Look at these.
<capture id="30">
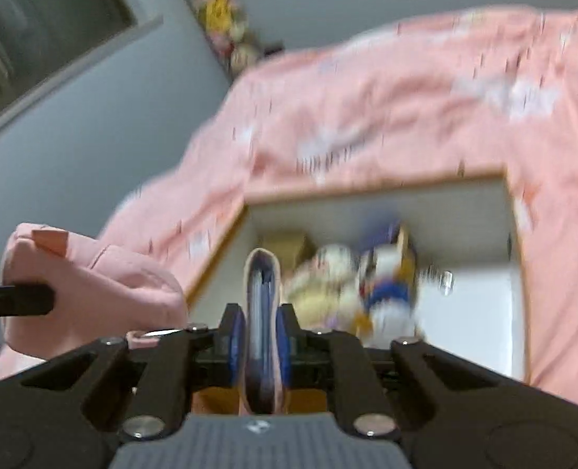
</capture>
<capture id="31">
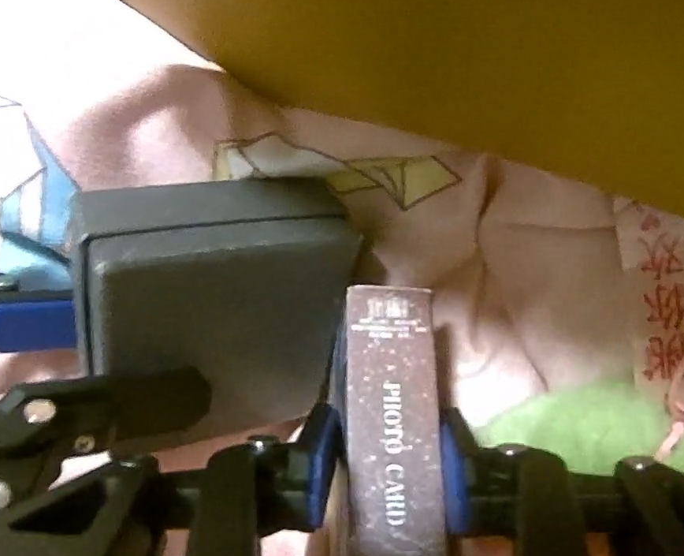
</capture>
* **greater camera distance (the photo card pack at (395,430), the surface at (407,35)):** the photo card pack at (395,430)
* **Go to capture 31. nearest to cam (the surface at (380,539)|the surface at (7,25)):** the surface at (380,539)
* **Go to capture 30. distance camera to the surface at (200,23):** 2.10 m
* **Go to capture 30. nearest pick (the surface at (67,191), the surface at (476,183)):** the surface at (476,183)
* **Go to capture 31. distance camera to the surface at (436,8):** 0.07 m
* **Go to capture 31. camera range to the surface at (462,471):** 0.10 m
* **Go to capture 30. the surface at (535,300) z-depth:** 0.32 m
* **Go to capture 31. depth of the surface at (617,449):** 0.14 m
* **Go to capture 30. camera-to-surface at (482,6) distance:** 1.61 m
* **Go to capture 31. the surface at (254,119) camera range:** 0.14 m
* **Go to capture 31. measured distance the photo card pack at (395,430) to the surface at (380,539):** 0.02 m
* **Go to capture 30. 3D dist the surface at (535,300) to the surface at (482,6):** 1.95 m
